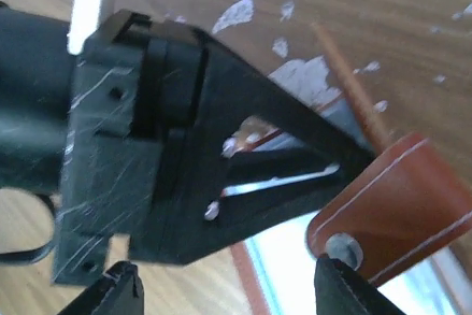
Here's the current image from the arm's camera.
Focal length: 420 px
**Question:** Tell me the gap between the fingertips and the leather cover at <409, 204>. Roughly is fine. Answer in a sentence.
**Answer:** It's 5 cm.

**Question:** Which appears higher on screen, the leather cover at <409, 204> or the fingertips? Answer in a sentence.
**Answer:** In the photo, the leather cover at <409, 204> appears higher than the fingertips.

